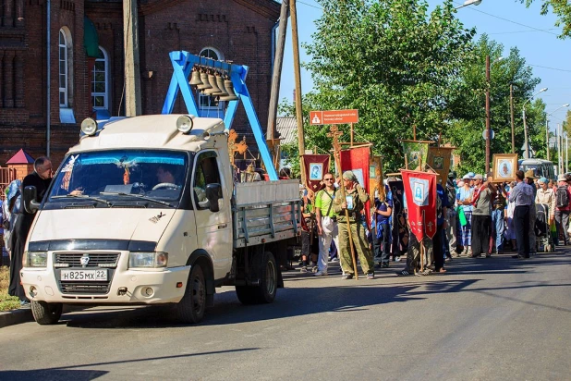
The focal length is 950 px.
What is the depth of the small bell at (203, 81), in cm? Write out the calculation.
Edges: (204, 72), (204, 89)
Real size ~ 32.4 cm
Apparent size = 89 - 72 = 17 px
Depth = focal length * real size / apparent size = 950 * 32.4 / 17 = 1810.6 cm
